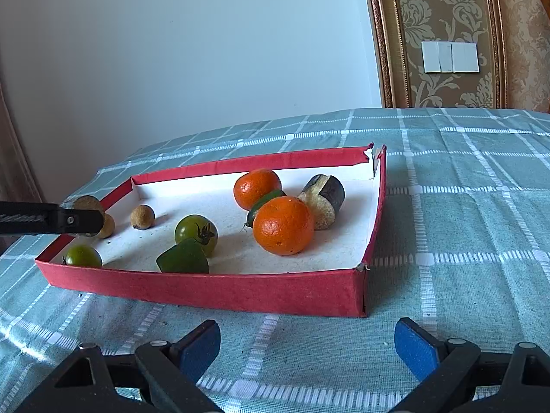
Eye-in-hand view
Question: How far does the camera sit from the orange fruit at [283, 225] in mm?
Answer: 217

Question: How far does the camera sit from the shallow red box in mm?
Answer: 163

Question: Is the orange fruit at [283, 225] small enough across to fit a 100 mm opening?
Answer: yes

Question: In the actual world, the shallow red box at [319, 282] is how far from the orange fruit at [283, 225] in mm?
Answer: 67

